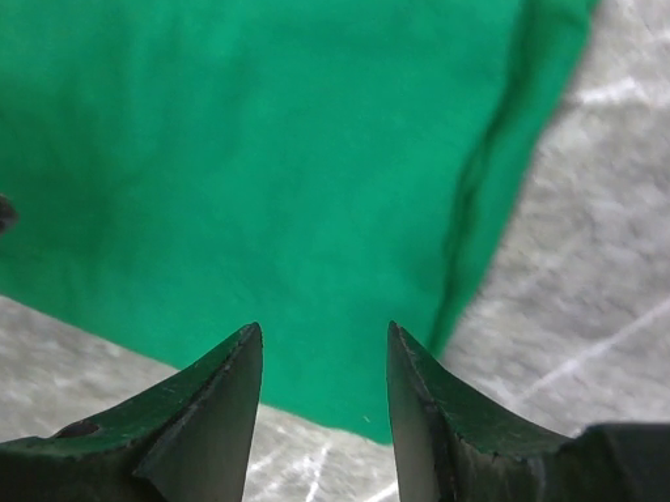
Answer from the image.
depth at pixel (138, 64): 21.8cm
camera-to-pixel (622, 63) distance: 18.2cm
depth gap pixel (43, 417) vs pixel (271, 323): 9.0cm
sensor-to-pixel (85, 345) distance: 29.2cm
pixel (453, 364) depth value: 22.9cm
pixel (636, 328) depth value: 20.3cm
